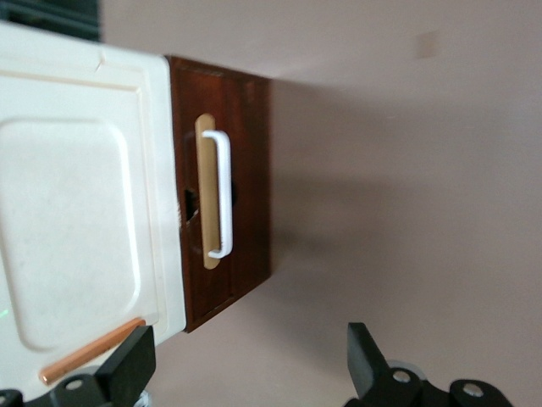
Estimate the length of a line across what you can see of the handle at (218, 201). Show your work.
True span ≈ 16.6 cm
Edges: (215, 131), (222, 257)
Span in pixels = √((222 − 215)² + (257 − 131)²) = 126 px
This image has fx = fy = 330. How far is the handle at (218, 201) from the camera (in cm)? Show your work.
Distance = focal length × true span / span in pixels = 330 × 16.6 / 126 = 43.5 cm
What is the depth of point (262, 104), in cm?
51.3
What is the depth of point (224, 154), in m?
0.409
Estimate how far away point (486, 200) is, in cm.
40.3
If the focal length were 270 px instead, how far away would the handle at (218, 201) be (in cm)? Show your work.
Distance = focal length × true span / span in pixels = 270 × 16.6 / 126 = 35.6 cm
